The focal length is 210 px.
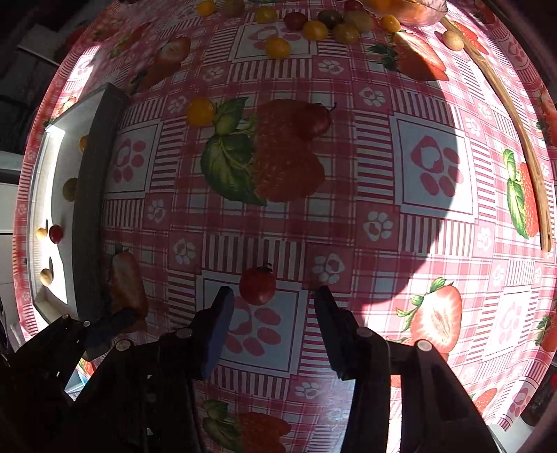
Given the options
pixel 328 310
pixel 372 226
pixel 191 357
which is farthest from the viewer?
pixel 372 226

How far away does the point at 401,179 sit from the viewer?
11.5 centimetres

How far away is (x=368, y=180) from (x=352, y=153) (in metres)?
0.02

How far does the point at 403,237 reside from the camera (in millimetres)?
115

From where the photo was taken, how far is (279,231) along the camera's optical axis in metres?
0.13

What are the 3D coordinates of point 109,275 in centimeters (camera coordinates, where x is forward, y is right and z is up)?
(15.7, -15.4, -3.5)

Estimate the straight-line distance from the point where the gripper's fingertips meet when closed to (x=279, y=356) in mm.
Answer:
44

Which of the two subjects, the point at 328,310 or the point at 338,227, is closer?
the point at 328,310

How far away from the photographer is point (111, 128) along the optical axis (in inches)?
5.77

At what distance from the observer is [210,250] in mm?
137

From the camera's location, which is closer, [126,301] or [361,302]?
[361,302]

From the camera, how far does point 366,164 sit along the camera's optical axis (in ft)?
0.39

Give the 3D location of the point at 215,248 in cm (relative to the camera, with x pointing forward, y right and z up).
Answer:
(13.6, -3.8, -0.7)

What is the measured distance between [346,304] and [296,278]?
3.6cm

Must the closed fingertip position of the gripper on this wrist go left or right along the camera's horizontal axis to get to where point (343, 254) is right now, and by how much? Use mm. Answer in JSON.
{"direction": "right", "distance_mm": 40}

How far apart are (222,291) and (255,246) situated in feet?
0.11

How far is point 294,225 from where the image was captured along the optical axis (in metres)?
0.13

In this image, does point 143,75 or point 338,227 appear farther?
point 143,75

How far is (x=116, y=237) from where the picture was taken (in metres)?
0.15

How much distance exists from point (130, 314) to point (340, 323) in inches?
6.42

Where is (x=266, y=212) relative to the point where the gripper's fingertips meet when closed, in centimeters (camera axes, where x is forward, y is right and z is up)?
(0.1, -0.5, 5.2)

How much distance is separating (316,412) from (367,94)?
0.24m

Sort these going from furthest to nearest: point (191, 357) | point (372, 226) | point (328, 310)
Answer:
point (372, 226) → point (328, 310) → point (191, 357)

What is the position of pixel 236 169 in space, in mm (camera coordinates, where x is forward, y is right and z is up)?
(133, -24, 44)

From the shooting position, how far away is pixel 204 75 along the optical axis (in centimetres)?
13.8

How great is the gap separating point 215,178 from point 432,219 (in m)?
0.15

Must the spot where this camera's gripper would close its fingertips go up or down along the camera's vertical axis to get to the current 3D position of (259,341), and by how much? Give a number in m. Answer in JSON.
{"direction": "down", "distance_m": 0.033}
